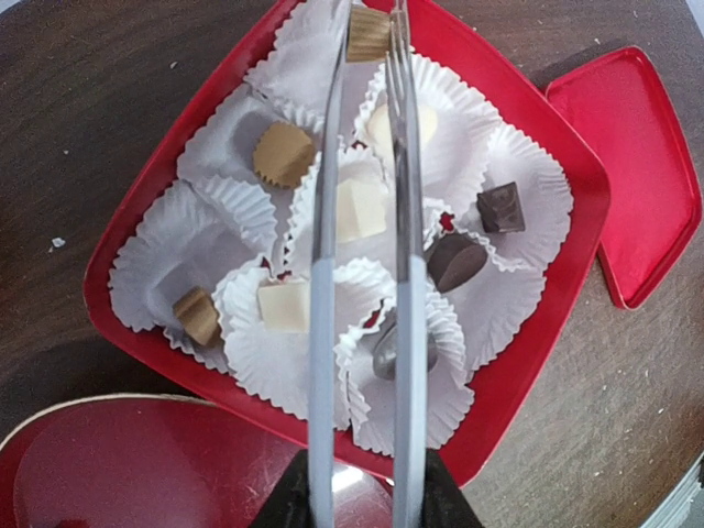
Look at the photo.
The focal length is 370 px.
Camera-wise, the spot at pixel x=165, y=270 or the spot at pixel x=649, y=198, which is closer?
1) the spot at pixel x=649, y=198
2) the spot at pixel x=165, y=270

2

Work out how far the spot at pixel x=470, y=234 is from the camera's viewpoint.
1) 8.5 centimeters
2) 17.4 centimeters

2

Under 36 centimeters from the camera, the spot at pixel x=125, y=173?
1) No
2) Yes

2

So how far is the spot at pixel x=649, y=198 from the spot at pixel x=679, y=257?
1) 22.1 centimeters
2) 6.5 centimeters
3) 11.9 centimeters

2

Camera distance of the spot at pixel x=403, y=244?
1) 13.1 centimeters
2) 7.6 centimeters
3) 22.6 centimeters

2

Which one's further back, the spot at pixel x=679, y=257 or the spot at pixel x=359, y=100?
1) the spot at pixel x=359, y=100
2) the spot at pixel x=679, y=257

2

What's the straight distance from the spot at pixel x=165, y=270 over to the spot at pixel x=125, y=173?
1) 5.6 centimeters
2) 11.5 centimeters
3) 1.3 centimeters
4) 2.7 centimeters

1

